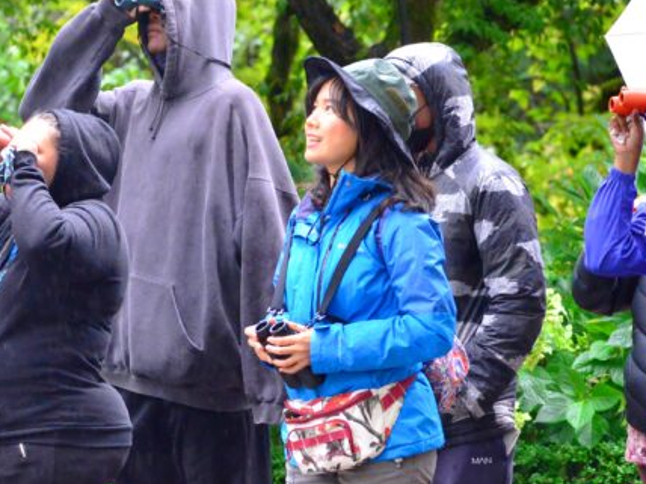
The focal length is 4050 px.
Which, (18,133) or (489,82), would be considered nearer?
(18,133)

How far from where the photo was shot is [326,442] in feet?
33.5

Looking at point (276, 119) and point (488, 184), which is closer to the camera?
point (488, 184)

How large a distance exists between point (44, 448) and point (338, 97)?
129 cm

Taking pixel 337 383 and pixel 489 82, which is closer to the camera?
pixel 337 383

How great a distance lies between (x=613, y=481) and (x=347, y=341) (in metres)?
7.13

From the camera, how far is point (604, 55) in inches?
1240

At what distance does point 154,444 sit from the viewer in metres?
12.7

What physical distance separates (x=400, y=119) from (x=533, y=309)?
1.00 metres

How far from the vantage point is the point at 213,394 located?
1247 centimetres

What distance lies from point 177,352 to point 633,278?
1533 mm

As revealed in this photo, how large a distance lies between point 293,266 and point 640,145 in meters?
1.43

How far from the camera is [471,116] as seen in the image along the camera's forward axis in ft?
38.9

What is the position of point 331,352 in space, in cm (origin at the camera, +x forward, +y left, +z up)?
(1010, -2, -27)

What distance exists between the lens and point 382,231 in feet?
34.1

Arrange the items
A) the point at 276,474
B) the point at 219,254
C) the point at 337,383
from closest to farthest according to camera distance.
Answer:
the point at 337,383 < the point at 219,254 < the point at 276,474

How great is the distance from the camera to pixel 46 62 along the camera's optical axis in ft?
41.9

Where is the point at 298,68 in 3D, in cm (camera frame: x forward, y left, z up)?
(3124, 19, 134)

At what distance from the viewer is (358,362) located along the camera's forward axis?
10.1 metres

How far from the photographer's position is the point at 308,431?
10.3 meters

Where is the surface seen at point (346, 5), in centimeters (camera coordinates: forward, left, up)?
(2915, -17, 170)

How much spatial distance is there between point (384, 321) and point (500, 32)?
1752 centimetres

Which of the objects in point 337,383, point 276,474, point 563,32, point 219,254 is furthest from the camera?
point 563,32
